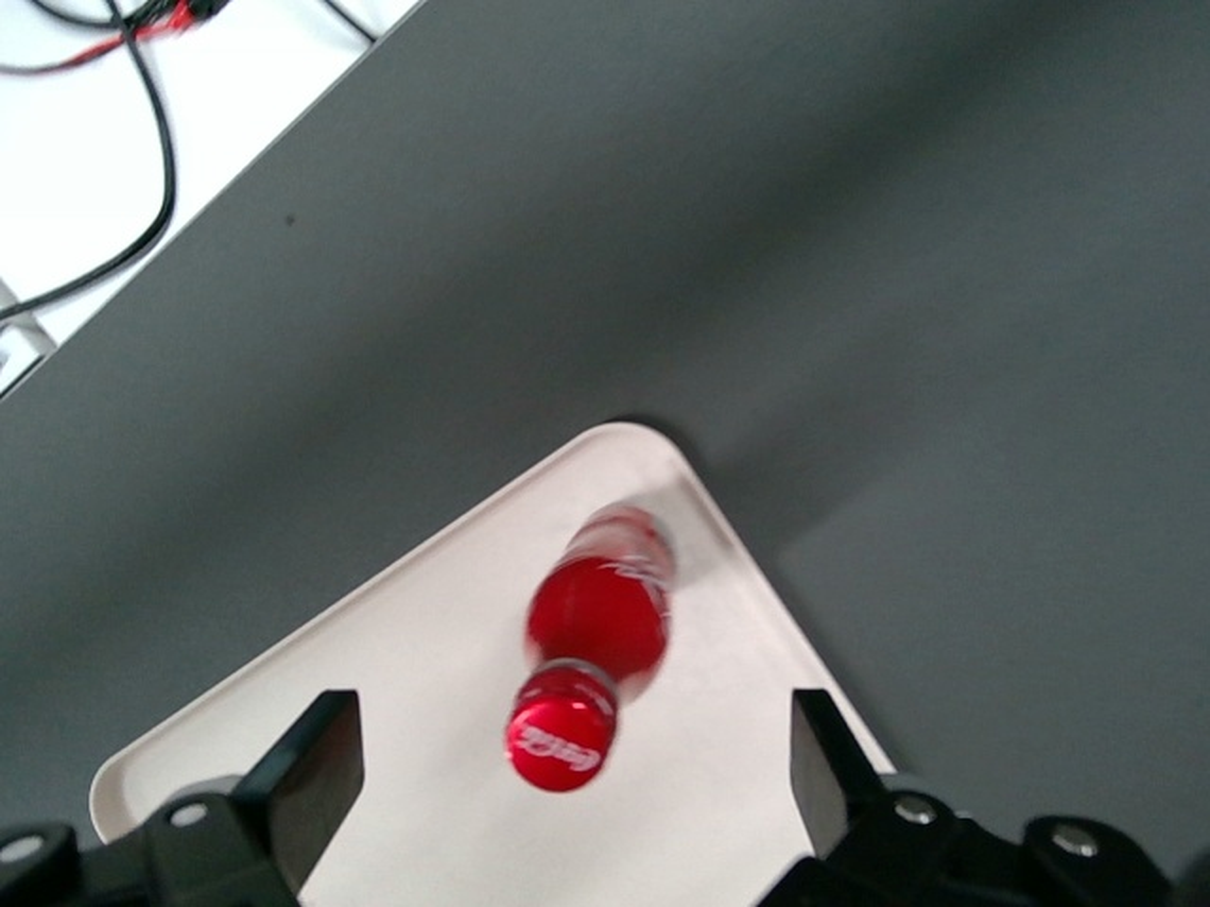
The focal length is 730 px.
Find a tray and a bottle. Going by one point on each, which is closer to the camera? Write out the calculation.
Tray: pixel (687, 821), depth ≈ 35.9 cm
Bottle: pixel (598, 609), depth ≈ 23.0 cm
Comparison: 23.0 < 35.9
Answer: bottle
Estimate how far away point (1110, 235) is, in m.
0.319
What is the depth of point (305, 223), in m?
0.347
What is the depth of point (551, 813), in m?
0.365
